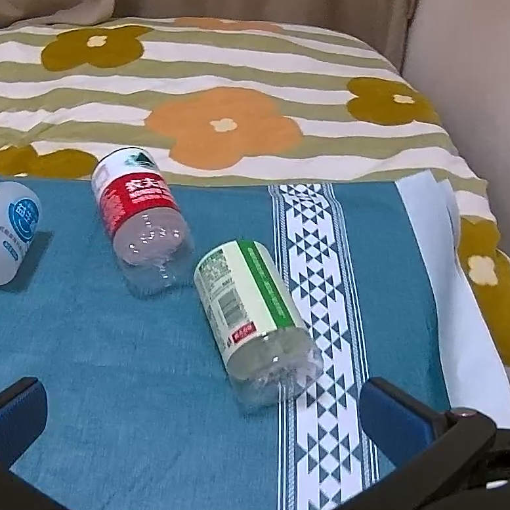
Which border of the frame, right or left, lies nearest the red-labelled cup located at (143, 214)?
left

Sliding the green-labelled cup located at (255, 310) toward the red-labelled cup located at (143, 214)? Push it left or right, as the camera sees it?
left

